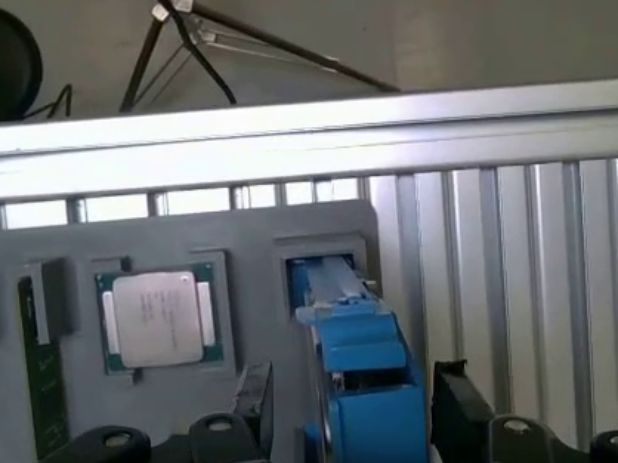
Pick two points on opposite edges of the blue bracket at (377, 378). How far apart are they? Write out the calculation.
True span ≈ 2.2 cm
Endpoints: (325, 390), (420, 369)
Apparent span = √((420 − 325)² + (390 − 369)²) = 97 px
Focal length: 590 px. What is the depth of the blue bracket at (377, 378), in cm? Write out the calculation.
Distance from the camera = focal length × true span / apparent span = 590 × 2.2 / 97 = 13.4 cm
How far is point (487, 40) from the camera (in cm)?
112.9
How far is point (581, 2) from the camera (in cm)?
113.0
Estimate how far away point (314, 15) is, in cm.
113.0
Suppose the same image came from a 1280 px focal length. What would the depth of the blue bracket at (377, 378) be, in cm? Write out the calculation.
Distance from the camera = focal length × true span / apparent span = 1280 × 2.2 / 97 = 29.0 cm
